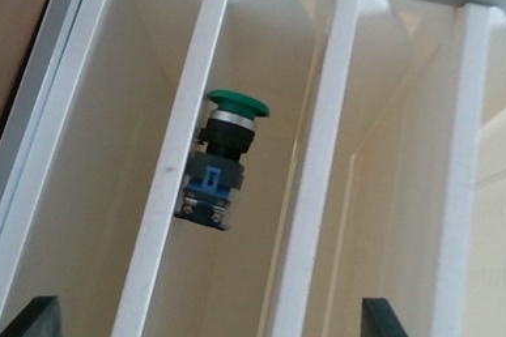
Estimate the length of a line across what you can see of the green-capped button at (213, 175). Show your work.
Real span ≈ 7.7 cm
Opposite edges: (197, 224), (241, 92)
Span in the image = √((241 − 197)² + (224 − 92)²) = 139 px
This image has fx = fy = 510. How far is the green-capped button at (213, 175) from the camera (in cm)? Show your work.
Depth = focal length × real span ÷ span in the image = 510 × 7.7 ÷ 139 = 28.3 cm
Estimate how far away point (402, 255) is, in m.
0.284
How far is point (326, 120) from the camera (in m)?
0.247
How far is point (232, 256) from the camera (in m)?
0.535
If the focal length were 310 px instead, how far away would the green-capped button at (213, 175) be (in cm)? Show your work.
Depth = focal length × real span ÷ span in the image = 310 × 7.7 ÷ 139 = 17.2 cm
